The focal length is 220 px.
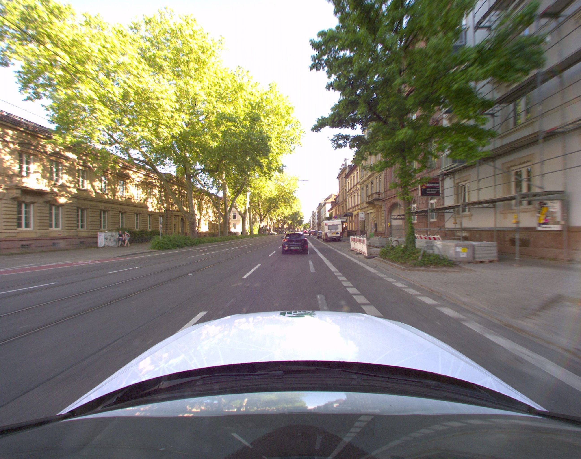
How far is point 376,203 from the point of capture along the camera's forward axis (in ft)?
80.2

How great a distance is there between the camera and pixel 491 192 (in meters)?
10.5

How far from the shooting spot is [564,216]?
24.7ft

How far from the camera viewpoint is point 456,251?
8.07 meters

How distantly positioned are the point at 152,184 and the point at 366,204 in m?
32.7

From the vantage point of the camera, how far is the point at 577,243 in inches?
285

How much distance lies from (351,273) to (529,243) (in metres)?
7.62

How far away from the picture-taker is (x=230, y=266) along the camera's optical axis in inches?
371

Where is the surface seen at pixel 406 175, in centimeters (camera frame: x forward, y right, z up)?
(927, 479, 223)

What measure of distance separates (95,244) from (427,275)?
106 ft

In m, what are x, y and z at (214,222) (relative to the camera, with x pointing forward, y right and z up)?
(56.68, -20.88, 1.47)

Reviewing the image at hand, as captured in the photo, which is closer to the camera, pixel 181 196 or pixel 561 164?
pixel 561 164

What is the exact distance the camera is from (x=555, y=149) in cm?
784

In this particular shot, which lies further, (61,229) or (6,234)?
(61,229)

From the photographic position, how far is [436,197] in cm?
1473

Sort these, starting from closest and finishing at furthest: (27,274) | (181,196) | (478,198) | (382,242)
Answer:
(27,274), (478,198), (382,242), (181,196)

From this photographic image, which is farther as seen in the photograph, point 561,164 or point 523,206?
point 523,206

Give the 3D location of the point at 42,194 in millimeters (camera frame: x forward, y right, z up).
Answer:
(19393, -22506, 2993)

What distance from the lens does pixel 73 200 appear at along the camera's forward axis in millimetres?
22105

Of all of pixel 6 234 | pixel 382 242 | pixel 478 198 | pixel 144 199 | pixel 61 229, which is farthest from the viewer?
pixel 144 199

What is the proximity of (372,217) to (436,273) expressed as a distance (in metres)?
23.7

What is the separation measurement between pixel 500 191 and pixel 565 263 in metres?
4.04

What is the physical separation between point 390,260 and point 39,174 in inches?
1147
